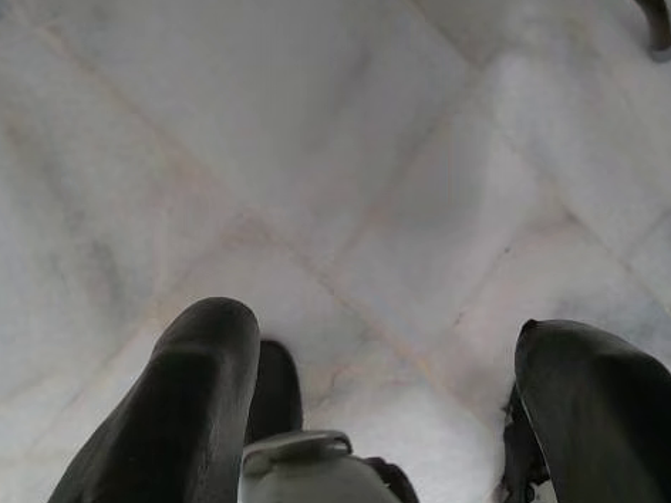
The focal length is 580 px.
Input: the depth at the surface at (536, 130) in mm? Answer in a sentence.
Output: The surface at (536, 130) appears at a camera distance of 638 millimetres.
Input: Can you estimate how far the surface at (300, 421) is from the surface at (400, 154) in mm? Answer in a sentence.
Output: Going straight from the surface at (400, 154) to the surface at (300, 421) covers 297 millimetres.
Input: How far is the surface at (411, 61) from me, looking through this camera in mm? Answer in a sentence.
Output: The range from the camera to the surface at (411, 61) is 619 millimetres.
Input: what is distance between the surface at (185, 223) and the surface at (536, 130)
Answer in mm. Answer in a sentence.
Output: The direct distance between the surface at (185, 223) and the surface at (536, 130) works out to 393 millimetres.
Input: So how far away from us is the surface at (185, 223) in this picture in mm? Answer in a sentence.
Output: The camera sees the surface at (185, 223) at a depth of 584 millimetres.
